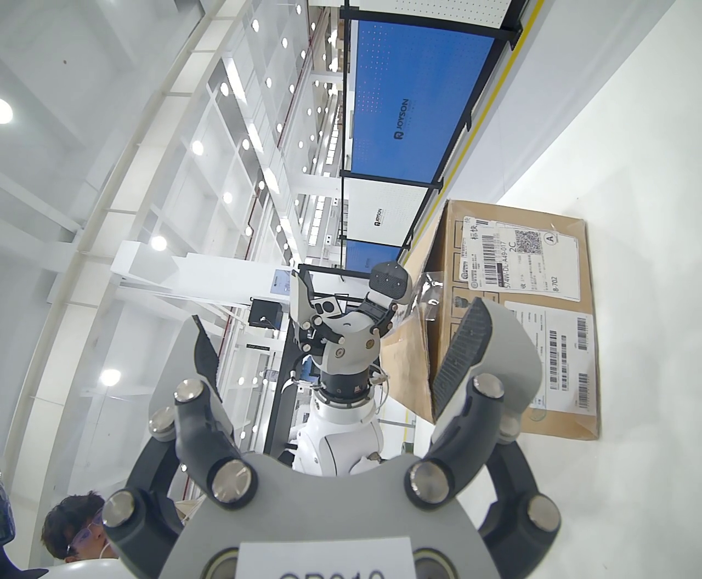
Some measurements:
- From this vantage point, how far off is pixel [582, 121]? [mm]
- about 302 millimetres
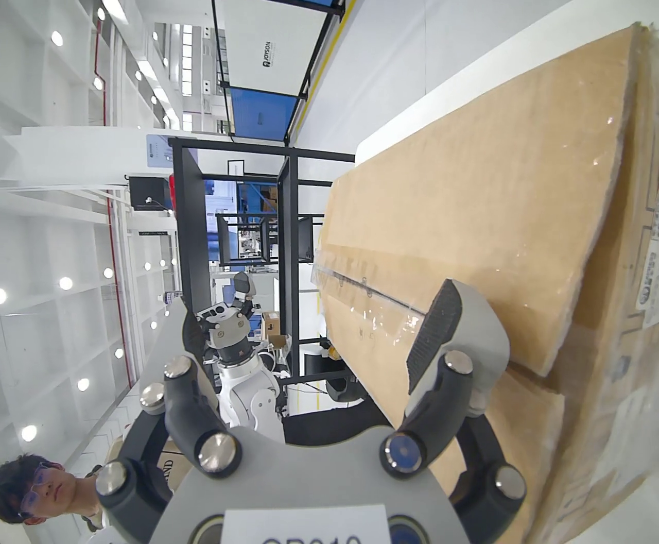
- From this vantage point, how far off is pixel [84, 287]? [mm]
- about 4163 millimetres
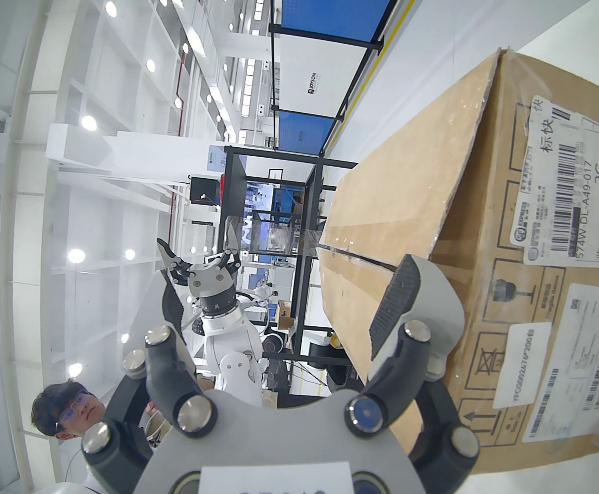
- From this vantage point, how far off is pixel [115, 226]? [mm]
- about 4198 millimetres
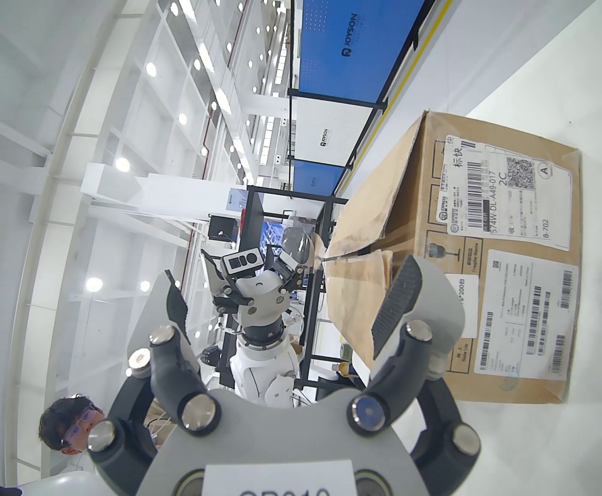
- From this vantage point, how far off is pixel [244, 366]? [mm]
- about 328 millimetres
